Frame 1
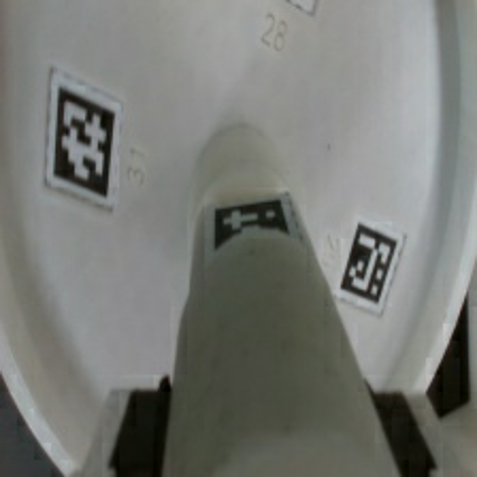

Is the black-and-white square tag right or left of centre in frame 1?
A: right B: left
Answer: B
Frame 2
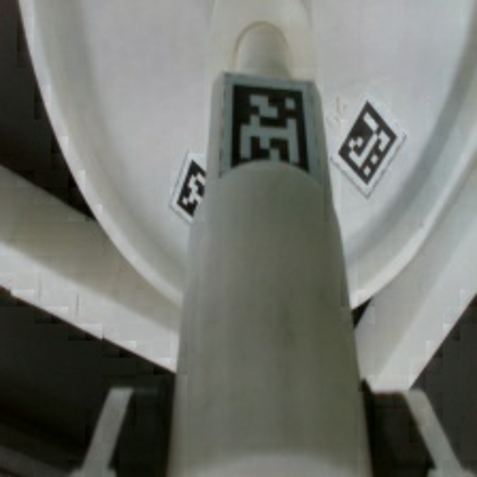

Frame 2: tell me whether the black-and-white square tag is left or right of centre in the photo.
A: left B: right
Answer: B
